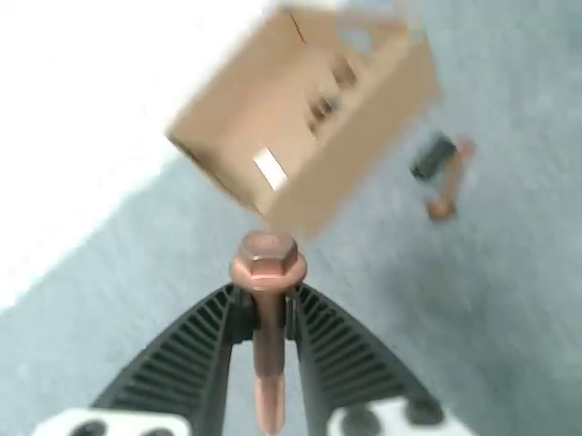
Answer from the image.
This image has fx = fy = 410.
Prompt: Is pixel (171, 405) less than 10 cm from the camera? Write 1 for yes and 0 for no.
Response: 1

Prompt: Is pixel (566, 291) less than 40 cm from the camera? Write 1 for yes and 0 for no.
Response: 1

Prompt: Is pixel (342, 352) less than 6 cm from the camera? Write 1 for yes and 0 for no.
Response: 0

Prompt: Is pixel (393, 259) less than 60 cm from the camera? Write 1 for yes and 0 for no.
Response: 1

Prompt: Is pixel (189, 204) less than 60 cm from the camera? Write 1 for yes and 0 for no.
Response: 1

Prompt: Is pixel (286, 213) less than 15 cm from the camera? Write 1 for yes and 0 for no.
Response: 0

